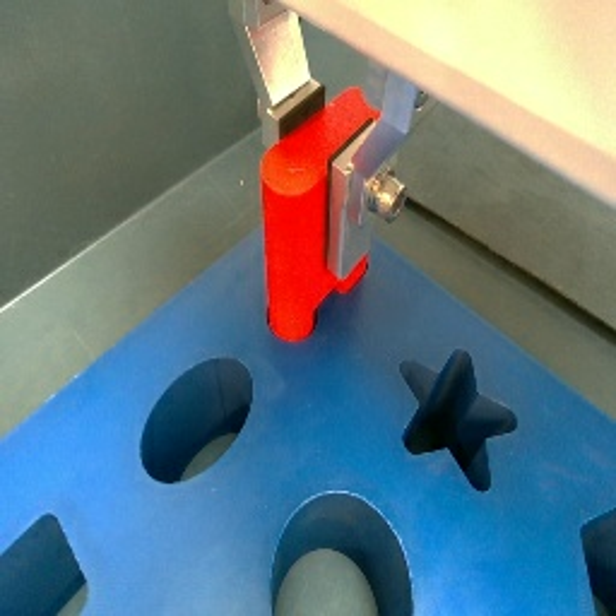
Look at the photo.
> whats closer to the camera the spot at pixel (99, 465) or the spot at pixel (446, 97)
the spot at pixel (446, 97)
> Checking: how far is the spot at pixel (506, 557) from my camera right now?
4.7 in
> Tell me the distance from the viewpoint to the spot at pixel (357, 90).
5.6 in
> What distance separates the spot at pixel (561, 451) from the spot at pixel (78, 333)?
9.5 in
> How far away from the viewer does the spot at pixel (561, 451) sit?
5.4 in
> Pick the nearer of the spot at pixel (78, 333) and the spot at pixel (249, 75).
the spot at pixel (78, 333)
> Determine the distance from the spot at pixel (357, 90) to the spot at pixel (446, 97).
3.2 in
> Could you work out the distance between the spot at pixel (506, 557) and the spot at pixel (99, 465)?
5.4 in
